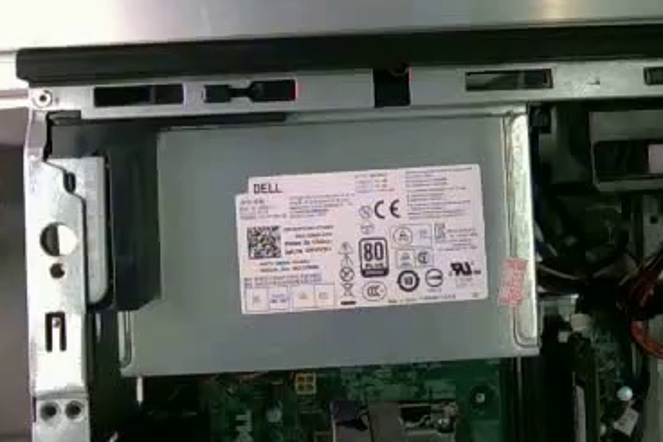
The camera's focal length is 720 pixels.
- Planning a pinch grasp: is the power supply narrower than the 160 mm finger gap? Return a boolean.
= True
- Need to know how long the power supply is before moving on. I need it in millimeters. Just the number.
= 116
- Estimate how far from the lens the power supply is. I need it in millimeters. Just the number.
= 222
